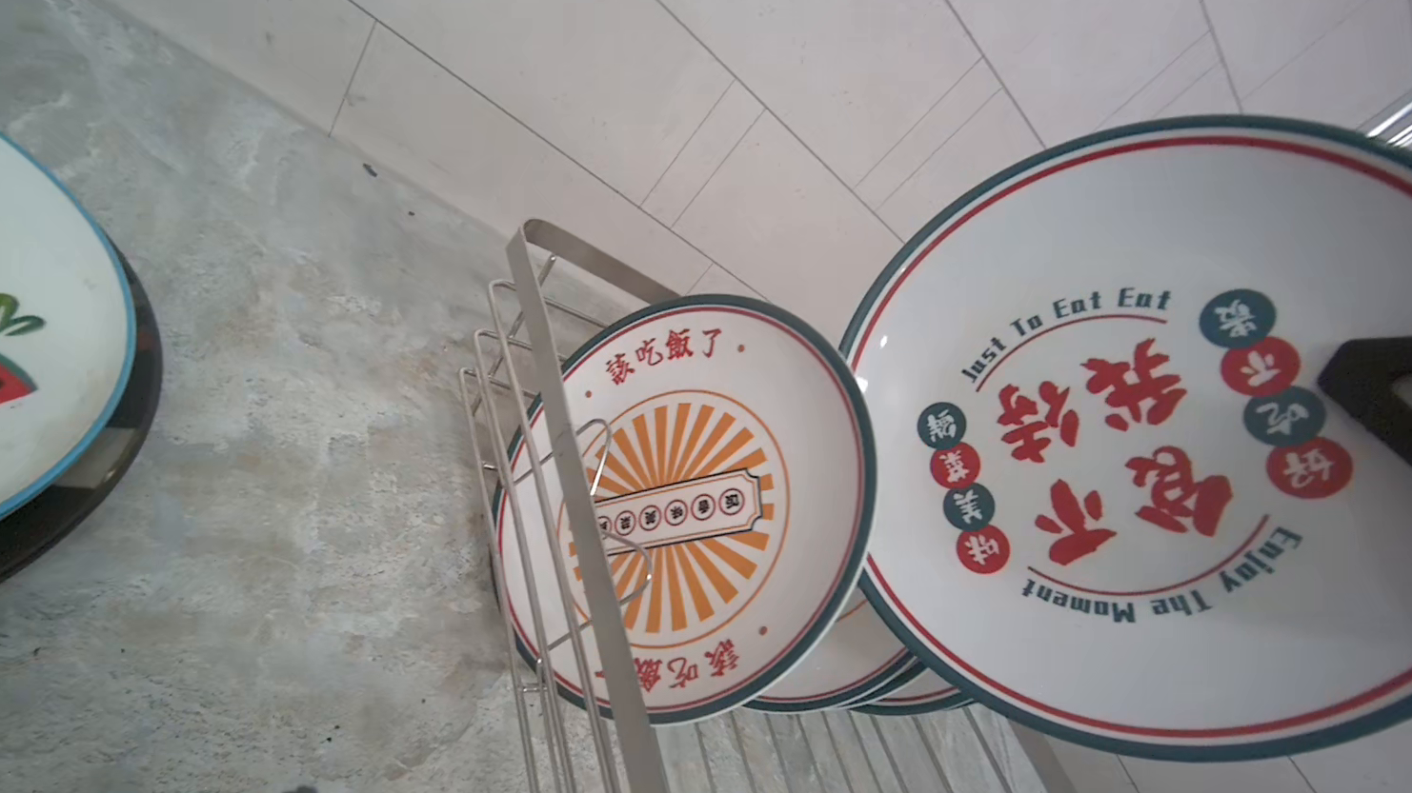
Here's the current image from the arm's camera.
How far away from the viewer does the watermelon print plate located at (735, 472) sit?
about 10.7 inches

